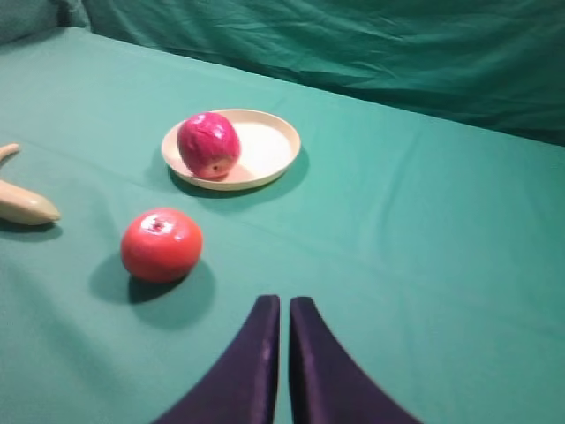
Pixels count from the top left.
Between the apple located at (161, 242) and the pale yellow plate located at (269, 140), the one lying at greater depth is the pale yellow plate.
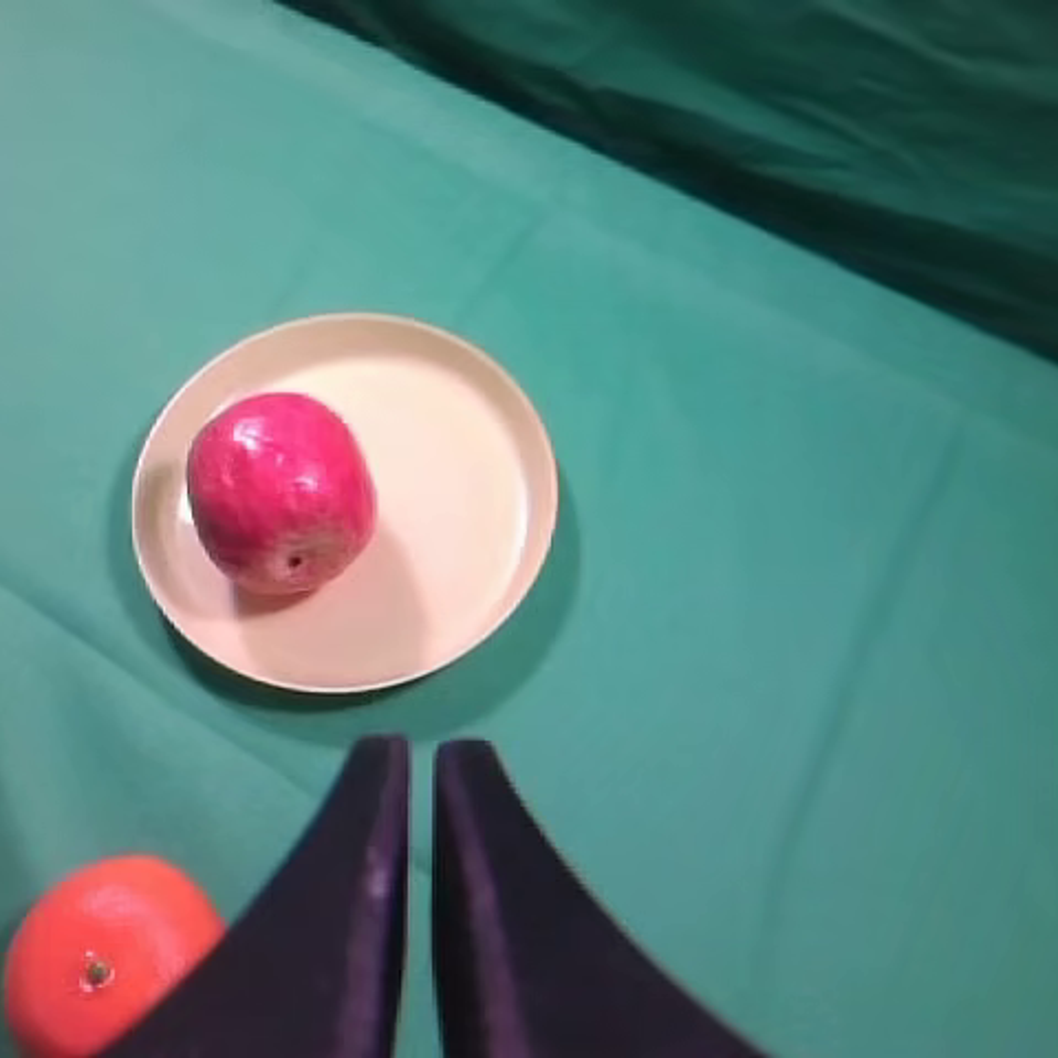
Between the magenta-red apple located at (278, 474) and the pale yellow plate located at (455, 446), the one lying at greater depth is the pale yellow plate.
